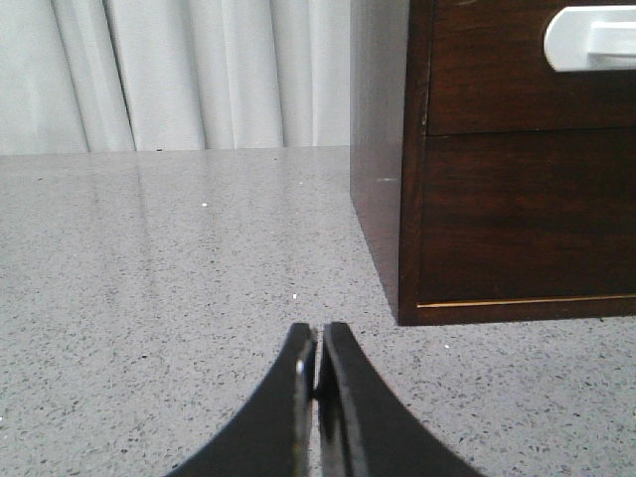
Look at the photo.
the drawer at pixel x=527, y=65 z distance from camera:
24.9 centimeters
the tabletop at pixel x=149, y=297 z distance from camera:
34.2 centimeters
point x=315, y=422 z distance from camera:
10.4 centimeters
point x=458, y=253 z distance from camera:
28.4 centimeters
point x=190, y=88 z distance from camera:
72.9 centimeters
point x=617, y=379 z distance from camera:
25.2 centimeters
